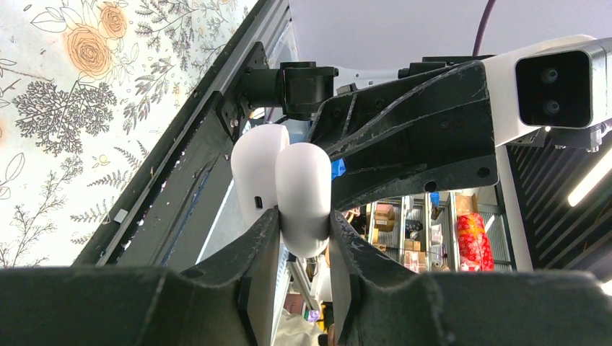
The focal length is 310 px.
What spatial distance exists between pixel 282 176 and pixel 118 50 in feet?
0.85

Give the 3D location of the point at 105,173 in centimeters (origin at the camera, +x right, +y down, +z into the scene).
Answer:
(-18.4, -0.3, 27.9)

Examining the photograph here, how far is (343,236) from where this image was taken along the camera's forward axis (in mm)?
105

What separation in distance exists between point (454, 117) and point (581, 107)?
61mm

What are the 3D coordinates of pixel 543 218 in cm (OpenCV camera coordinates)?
(280.6, 49.6, 364.2)

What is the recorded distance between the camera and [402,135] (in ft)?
0.66

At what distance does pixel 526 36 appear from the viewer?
671 mm

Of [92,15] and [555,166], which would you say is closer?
[92,15]

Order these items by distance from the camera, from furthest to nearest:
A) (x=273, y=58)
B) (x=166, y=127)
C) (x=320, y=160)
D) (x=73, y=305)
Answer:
(x=273, y=58)
(x=166, y=127)
(x=320, y=160)
(x=73, y=305)

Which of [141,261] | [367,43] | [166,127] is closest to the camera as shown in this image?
[141,261]

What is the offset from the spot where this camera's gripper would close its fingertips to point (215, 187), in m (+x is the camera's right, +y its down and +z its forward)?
(-0.133, -0.003, 0.306)

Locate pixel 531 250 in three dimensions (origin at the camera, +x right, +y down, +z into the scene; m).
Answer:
(2.731, 0.906, 3.740)

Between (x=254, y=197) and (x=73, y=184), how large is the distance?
20.0cm

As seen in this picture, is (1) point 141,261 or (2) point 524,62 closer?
(2) point 524,62

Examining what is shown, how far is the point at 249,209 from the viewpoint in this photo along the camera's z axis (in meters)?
0.15

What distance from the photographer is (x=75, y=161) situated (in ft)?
0.83

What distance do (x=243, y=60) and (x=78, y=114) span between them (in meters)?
0.31

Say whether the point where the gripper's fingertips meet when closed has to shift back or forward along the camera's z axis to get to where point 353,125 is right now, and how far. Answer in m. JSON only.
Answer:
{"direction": "forward", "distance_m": 0.049}

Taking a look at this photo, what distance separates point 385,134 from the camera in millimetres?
175

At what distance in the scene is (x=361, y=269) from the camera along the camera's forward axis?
77 millimetres

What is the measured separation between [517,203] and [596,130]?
16.062 feet

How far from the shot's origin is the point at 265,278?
9.2cm

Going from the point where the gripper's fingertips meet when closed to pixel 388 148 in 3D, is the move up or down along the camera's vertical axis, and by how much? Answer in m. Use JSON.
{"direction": "up", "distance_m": 0.037}

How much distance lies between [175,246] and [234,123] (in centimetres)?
20.6

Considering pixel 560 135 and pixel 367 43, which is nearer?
pixel 560 135

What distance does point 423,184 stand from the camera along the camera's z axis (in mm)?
191

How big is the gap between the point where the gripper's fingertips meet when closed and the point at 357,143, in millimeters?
51
